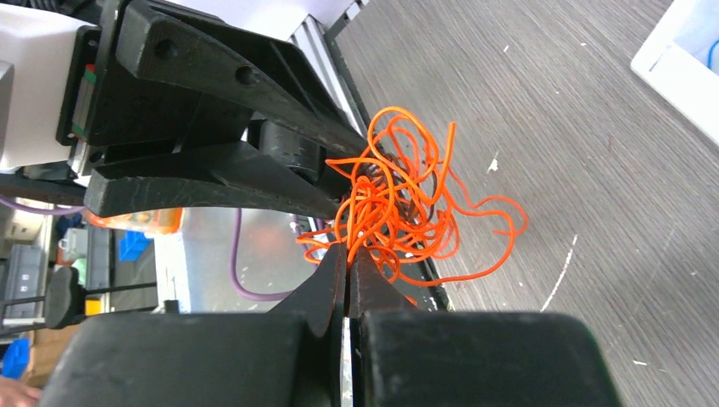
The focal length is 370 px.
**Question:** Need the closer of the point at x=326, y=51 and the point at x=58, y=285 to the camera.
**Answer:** point at x=326, y=51

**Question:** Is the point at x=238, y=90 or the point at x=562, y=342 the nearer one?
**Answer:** point at x=562, y=342

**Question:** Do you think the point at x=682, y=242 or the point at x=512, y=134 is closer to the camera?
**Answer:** point at x=682, y=242

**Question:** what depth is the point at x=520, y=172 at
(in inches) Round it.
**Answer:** 13

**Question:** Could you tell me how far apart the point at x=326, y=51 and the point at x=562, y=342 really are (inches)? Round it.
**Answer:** 23

